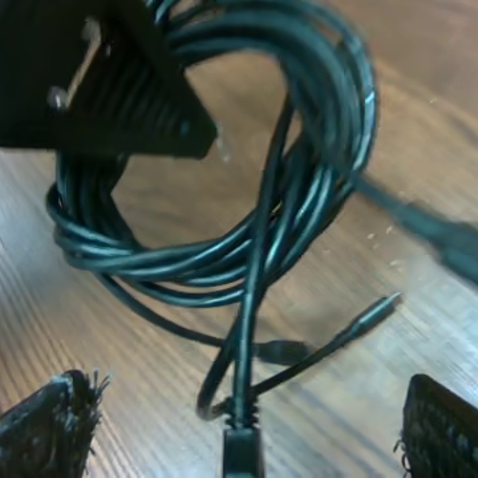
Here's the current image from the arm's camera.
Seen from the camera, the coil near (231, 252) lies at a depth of 12.1 centimeters.
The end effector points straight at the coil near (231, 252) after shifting 0.7 centimeters to the left and 1.7 centimeters up.
